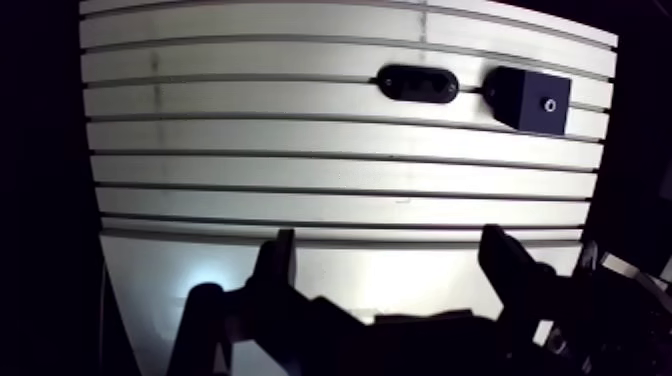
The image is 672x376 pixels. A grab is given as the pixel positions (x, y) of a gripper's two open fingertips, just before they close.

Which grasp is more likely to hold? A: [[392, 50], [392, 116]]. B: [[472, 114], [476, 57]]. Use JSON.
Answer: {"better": "A", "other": "misses"}

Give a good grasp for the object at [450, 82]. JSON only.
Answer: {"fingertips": [[418, 110], [419, 57]]}

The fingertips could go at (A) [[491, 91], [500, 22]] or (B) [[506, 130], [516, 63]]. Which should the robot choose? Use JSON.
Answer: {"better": "B", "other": "misses"}

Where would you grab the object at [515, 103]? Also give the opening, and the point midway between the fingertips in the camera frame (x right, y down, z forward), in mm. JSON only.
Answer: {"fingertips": [[525, 134], [534, 66]], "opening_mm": 90, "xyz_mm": [265, -116, 426]}

